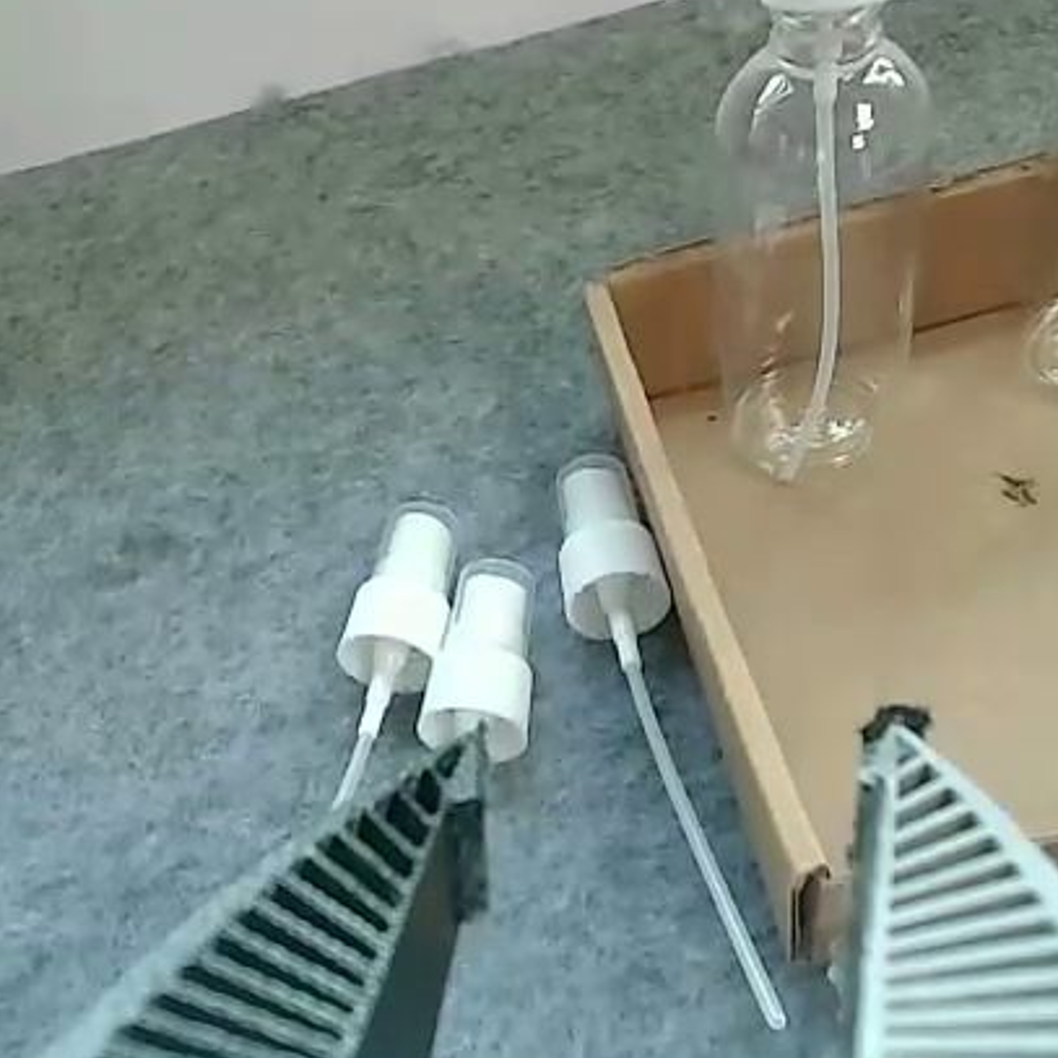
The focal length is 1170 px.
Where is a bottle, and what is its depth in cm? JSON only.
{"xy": [822, 118], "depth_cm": 21.3}
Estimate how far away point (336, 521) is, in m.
0.30
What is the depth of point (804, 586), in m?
0.26
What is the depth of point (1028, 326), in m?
0.29
